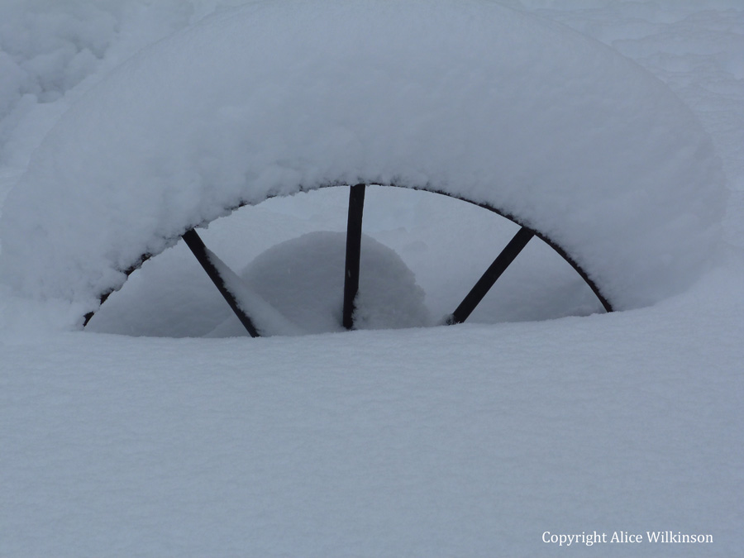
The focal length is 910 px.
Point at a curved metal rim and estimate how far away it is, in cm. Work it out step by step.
Location: (430, 190)
Endpoints: (99, 298), (558, 244)
Size in the image = sqrt((558 - 99)^2 + (298 - 244)^2) = 462 px
Physical size: about 86.6 cm
Depth = focal length * physical size / size in the image = 910 * 86.6 / 462 = 170.6 cm
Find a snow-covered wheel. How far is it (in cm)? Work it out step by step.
Location: (353, 274)
Endpoints: (88, 316), (572, 262)
Size in the image = sqrt((572 - 88)^2 + (316 - 262)^2) = 487 px
Physical size: about 93.4 cm
Depth = focal length * physical size / size in the image = 910 * 93.4 / 487 = 174.5 cm
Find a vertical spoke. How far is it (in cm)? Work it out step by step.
Location: (353, 252)
Endpoints: (348, 328), (358, 184)
Size in the image = sqrt((358 - 348)^2 + (328 - 184)^2) = 144 px
Physical size: about 28.1 cm
Depth = focal length * physical size / size in the image = 910 * 28.1 / 144 = 177.6 cm
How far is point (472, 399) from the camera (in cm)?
143.4
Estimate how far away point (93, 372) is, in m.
1.50
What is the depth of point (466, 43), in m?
1.57
